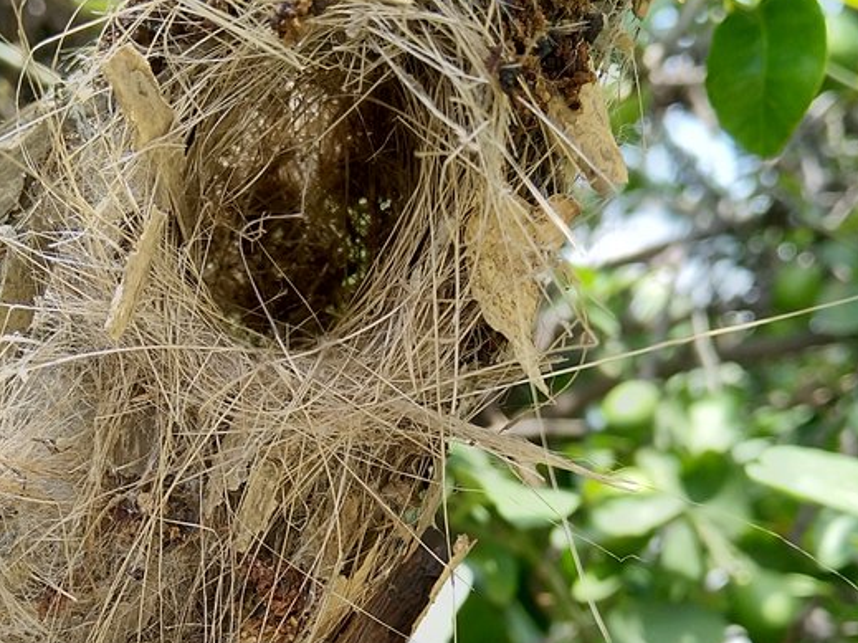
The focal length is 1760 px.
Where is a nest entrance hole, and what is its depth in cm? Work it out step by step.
Position in the image: (301, 202)
Opposite edges: (253, 333), (343, 88)
Apparent span = sqrt((343 - 253)^2 + (333 - 88)^2) = 261 px
Physical span: about 4.0 cm
Depth = focal length * physical span / apparent span = 1760 * 4.0 / 261 = 27.0 cm
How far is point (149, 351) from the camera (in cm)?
24.8
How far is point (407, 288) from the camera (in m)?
0.253
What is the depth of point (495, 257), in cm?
24.3
